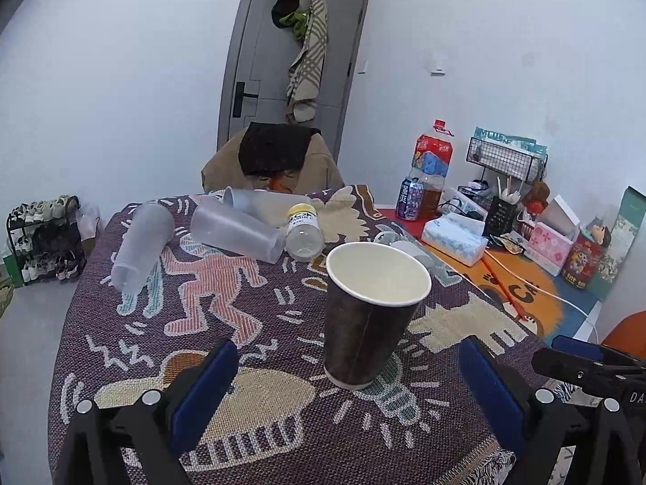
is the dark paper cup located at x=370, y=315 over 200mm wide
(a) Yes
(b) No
b
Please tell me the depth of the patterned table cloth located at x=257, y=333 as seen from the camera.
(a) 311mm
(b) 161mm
a
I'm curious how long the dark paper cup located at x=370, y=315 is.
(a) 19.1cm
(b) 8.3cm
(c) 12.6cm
c
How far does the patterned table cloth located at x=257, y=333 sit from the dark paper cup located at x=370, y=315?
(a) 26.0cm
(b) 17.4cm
b
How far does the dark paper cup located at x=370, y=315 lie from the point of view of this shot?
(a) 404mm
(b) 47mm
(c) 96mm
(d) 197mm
d
